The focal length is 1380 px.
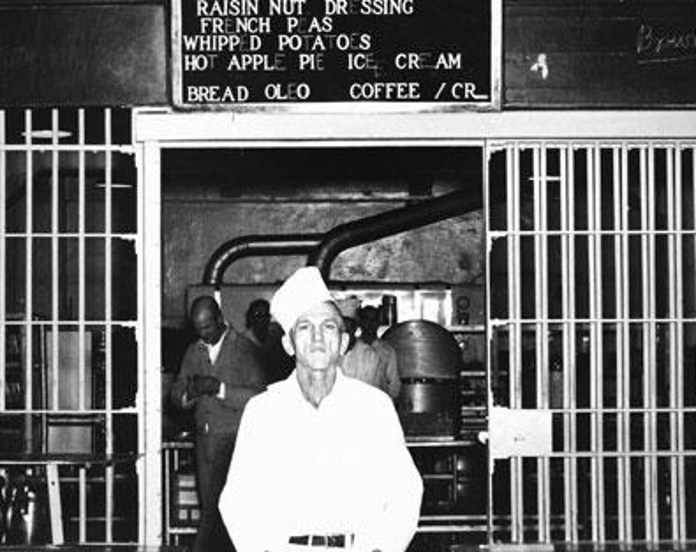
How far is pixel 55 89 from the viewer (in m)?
5.48

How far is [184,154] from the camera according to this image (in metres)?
10.3

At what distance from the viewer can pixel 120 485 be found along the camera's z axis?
955cm

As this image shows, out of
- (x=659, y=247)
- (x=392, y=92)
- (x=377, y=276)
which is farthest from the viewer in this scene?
(x=377, y=276)

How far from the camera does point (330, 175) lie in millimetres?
10986

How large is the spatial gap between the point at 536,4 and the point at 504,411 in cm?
162

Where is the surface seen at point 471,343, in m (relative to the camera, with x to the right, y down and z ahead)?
(0.95, 0.51, 10.57)

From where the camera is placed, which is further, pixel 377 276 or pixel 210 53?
pixel 377 276

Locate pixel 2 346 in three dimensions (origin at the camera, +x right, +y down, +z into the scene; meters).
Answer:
(-1.34, 0.27, 5.38)

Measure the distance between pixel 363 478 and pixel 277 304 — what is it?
1.77 feet

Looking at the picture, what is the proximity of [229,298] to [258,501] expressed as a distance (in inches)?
279

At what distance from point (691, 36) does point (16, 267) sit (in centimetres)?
604

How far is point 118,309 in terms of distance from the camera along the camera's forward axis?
414 inches

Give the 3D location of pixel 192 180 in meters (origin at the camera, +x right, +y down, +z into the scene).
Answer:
(-1.25, -0.77, 11.09)

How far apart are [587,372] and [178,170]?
3.54 m

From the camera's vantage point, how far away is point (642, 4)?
5.41 meters

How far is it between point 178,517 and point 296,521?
501cm

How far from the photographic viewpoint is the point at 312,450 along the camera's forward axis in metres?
3.86

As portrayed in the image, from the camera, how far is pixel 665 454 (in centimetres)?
536

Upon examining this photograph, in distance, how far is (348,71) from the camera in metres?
5.33

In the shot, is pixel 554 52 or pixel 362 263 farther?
pixel 362 263

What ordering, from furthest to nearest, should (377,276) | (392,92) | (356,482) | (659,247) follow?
(377,276) > (659,247) > (392,92) > (356,482)

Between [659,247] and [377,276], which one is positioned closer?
[659,247]
